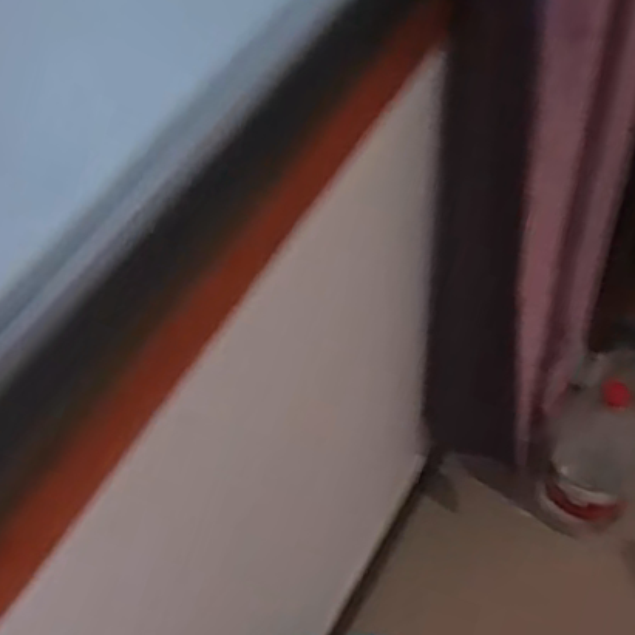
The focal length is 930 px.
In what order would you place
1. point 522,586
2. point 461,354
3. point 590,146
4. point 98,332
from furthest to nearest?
point 522,586 > point 461,354 > point 590,146 > point 98,332

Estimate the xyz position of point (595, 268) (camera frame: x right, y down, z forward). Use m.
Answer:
(0.388, -0.070, 1.285)

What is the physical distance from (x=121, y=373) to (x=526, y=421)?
0.836 metres

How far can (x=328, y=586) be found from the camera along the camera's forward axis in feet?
4.636

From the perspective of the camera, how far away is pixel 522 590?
5.827ft

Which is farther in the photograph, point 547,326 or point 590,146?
point 547,326

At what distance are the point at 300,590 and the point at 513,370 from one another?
46.3cm

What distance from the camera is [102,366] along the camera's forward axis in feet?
2.094

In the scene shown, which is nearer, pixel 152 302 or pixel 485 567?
pixel 152 302

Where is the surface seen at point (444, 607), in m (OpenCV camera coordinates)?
(0.250, 0.581, 1.801)

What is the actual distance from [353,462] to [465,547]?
52.2 centimetres

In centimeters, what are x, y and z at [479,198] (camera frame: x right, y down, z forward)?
(20.7, -14.8, 119.6)

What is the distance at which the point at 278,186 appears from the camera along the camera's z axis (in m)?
0.765

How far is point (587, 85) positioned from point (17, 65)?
1.926ft

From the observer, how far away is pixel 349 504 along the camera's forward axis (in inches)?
55.66

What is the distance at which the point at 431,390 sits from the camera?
55.92 inches

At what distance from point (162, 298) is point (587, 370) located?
3.890ft

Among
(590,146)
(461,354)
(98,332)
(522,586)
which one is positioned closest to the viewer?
(98,332)

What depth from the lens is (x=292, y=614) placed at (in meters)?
1.375

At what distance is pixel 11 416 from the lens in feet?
1.906

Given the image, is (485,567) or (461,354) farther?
(485,567)

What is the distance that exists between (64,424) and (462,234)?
0.746 m

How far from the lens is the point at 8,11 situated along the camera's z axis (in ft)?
1.825
